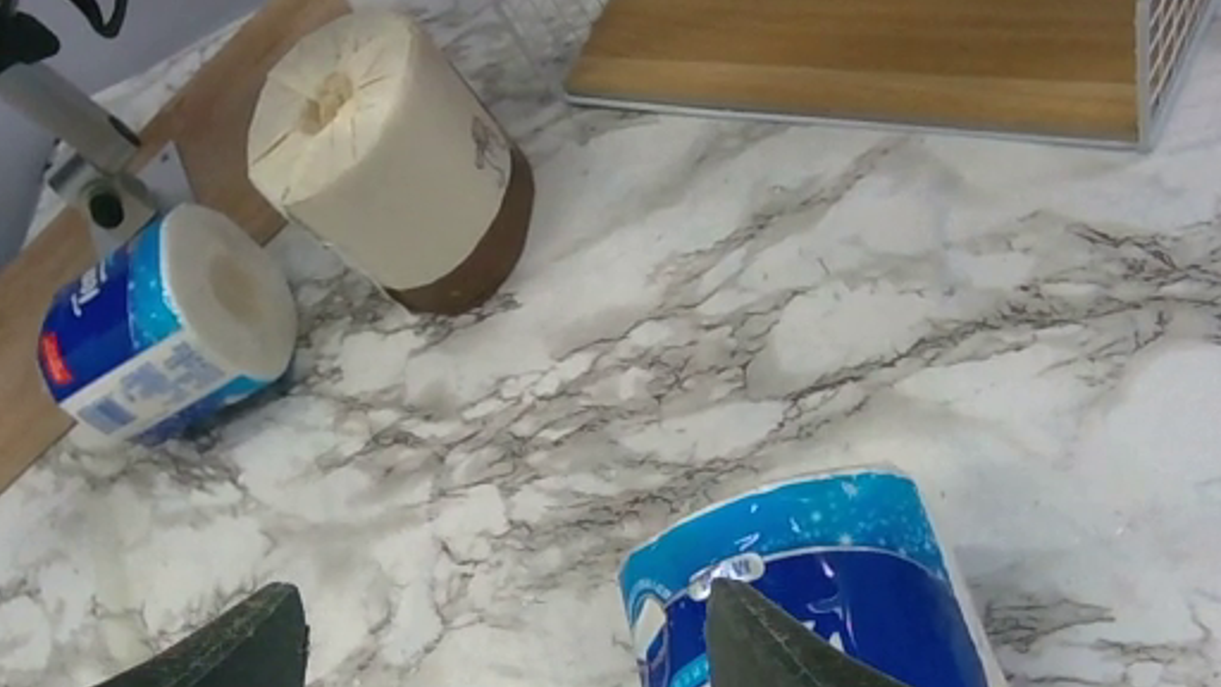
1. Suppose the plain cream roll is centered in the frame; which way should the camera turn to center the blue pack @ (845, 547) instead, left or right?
right
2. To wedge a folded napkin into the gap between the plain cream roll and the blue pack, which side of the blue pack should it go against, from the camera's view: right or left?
left
